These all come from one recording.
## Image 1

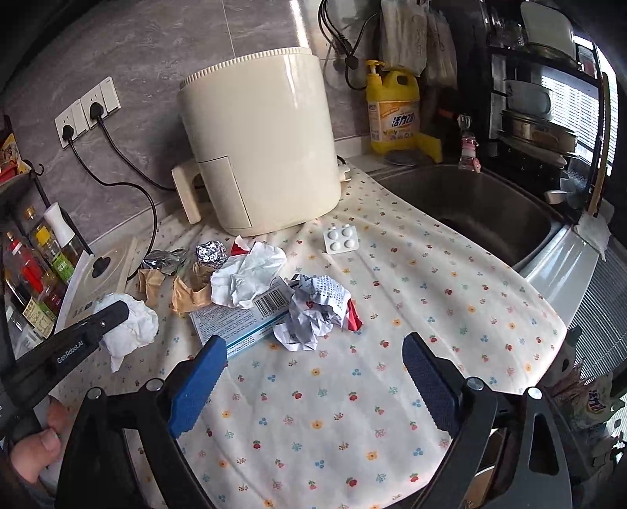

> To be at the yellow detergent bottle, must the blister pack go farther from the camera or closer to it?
Farther
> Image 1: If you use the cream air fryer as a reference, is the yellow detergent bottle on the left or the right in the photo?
Right
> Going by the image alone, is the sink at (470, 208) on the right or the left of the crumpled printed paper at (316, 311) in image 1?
Right
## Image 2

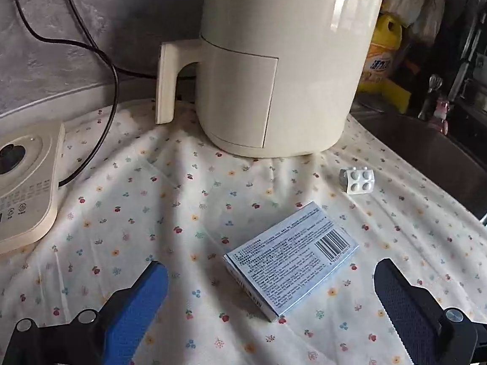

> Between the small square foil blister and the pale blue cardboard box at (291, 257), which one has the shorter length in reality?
The small square foil blister
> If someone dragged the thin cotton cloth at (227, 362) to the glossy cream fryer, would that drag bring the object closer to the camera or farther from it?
Farther
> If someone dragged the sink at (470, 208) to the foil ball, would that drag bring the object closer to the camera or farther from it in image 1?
Closer
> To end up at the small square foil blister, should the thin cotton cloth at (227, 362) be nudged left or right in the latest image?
Right
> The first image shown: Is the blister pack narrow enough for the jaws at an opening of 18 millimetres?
No
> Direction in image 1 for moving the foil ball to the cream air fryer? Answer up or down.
Up
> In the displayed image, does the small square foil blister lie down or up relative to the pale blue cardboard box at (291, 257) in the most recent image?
Up
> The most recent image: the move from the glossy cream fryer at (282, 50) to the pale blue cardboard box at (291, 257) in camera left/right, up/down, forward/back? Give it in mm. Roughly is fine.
Right by 5 millimetres, down by 192 millimetres and back by 25 millimetres
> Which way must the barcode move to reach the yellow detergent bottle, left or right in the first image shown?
Right
